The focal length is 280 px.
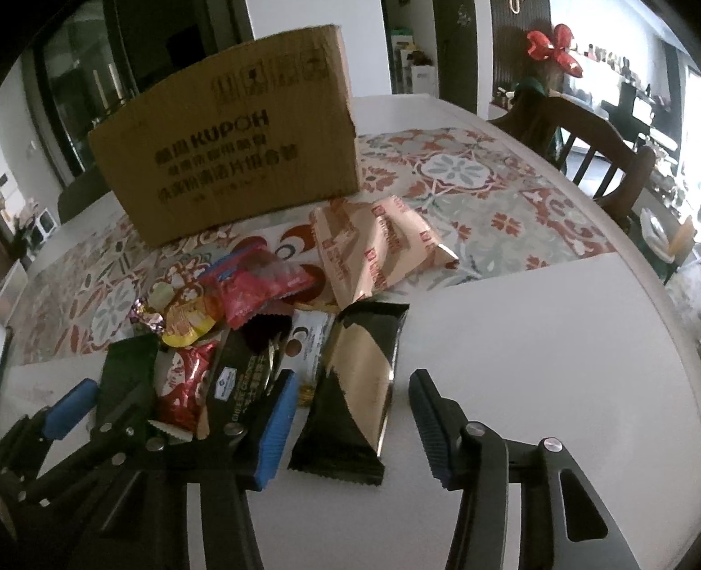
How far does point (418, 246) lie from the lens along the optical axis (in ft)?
0.502

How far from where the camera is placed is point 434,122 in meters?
0.372

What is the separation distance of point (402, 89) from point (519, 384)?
378.0 centimetres

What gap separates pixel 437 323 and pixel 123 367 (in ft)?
0.641

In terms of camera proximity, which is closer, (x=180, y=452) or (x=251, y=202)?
(x=180, y=452)

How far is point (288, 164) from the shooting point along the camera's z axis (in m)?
0.204

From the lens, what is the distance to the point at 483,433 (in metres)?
0.068

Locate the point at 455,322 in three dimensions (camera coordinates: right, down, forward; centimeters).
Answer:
(5.7, 2.0, 14.3)

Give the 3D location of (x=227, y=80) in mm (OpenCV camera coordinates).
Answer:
(-85, -144, 141)

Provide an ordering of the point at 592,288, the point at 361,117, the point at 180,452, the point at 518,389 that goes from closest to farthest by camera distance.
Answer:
1. the point at 180,452
2. the point at 518,389
3. the point at 592,288
4. the point at 361,117

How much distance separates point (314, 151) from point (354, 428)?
19.1 centimetres

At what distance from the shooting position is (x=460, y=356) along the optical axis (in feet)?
0.426

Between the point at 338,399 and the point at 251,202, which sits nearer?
the point at 338,399

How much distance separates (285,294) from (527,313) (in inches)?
5.55

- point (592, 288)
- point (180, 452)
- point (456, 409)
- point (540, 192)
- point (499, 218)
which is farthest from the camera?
point (540, 192)

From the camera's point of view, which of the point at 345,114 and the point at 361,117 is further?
the point at 361,117

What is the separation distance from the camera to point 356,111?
0.450m

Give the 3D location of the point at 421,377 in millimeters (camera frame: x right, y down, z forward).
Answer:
(29, 37, 105)

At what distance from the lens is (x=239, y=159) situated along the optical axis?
7.57 inches

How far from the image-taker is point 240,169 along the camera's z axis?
0.655 feet

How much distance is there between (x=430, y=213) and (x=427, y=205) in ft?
0.039

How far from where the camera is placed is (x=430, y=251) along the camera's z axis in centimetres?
15.5

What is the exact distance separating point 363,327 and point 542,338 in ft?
0.335
